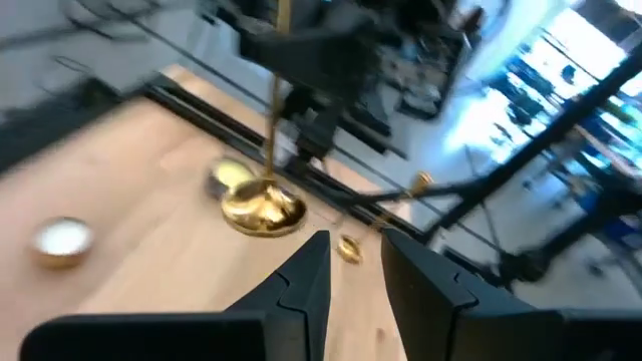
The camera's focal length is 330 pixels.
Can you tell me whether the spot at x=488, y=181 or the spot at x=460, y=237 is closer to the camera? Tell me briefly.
Should be the spot at x=488, y=181.

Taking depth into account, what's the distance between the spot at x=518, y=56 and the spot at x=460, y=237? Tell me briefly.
2671mm

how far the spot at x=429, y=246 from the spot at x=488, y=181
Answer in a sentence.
The distance is about 207mm.

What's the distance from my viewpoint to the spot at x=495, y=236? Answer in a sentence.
It's roughly 2928mm from the lens.

